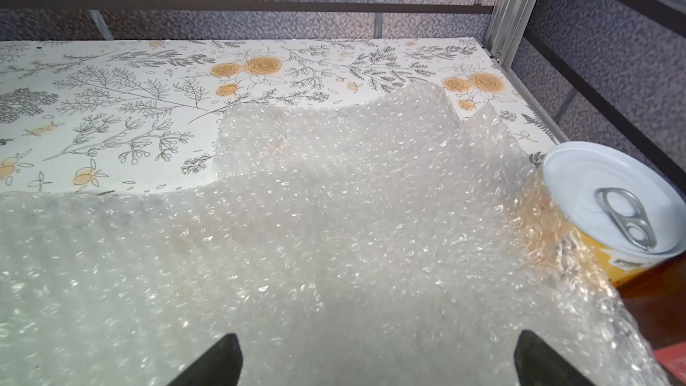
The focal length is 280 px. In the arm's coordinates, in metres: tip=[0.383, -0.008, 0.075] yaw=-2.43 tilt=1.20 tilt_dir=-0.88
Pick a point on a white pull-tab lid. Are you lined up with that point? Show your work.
White pull-tab lid: pixel (617, 206)
Spot straight below the gripper: (371, 378)
Error right in the image ~ 0.132 m
Error up in the image ~ 0.070 m
Image right, in the arm's axes = (cos(yaw), sin(yaw)) = (cos(-2.43), sin(-2.43)) = (-0.757, -0.653)
Image up, in the arm's axes = (-sin(yaw), cos(yaw)) = (0.653, -0.757)
Move = error right * image right + error up * image up = 0.132 * (-0.757, -0.653) + 0.070 * (0.653, -0.757) = (-0.054, -0.139) m
Target = tip + move = (0.383, -0.008) + (-0.054, -0.139) = (0.329, -0.147) m
Length of the move = sqrt((-0.054)**2 + (-0.139)**2) = 0.149 m
Lined up (within 0.02 m)? 0.149 >= 0.02, so no
